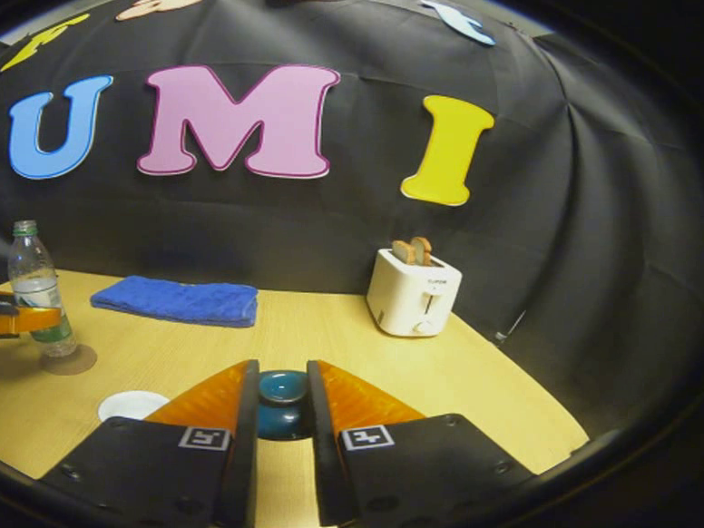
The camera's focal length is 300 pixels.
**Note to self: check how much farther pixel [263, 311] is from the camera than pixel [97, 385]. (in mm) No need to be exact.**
345 millimetres

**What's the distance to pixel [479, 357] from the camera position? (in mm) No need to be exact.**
485 millimetres

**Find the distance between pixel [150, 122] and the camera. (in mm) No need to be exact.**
410 millimetres

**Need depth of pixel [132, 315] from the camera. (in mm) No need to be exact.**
442 millimetres

